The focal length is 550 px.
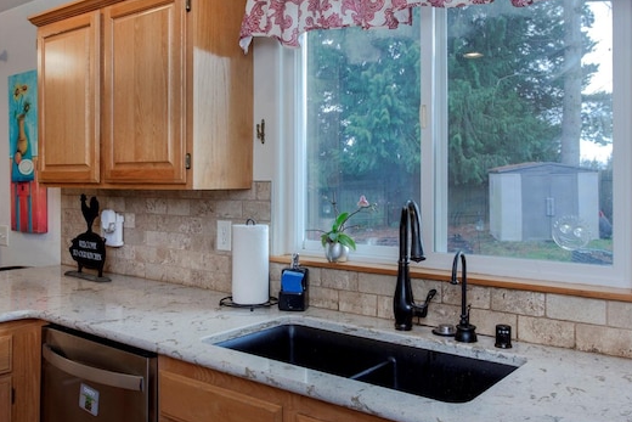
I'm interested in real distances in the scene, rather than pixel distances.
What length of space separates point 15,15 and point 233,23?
2.05m

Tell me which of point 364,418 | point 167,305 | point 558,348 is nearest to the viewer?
point 364,418

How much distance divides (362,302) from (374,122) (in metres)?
0.65

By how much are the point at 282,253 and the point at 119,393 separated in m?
0.77

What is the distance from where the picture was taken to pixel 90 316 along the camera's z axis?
6.25 ft

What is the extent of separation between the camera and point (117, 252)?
2809mm

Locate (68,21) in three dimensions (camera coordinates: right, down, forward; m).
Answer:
(-1.09, -0.84, 2.48)

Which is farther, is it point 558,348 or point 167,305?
point 167,305

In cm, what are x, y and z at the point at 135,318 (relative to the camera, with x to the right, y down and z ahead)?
(-61, 36, 189)

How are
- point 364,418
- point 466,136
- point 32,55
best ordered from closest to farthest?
point 364,418
point 466,136
point 32,55

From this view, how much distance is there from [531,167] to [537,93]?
0.22m

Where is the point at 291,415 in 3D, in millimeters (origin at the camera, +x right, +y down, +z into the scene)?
(-59, 489, 1323)

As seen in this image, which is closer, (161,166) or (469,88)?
(469,88)

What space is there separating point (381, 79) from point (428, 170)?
40 cm

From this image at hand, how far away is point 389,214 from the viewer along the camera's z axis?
1956mm

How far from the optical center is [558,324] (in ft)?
4.93

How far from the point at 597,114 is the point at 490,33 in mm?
428

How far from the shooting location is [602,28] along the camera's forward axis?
59.2 inches

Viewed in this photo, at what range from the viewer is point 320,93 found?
214 centimetres

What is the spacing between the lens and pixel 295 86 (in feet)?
7.05

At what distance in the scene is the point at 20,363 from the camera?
201 centimetres

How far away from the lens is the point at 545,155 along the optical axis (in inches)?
63.8

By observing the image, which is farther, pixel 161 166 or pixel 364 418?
pixel 161 166
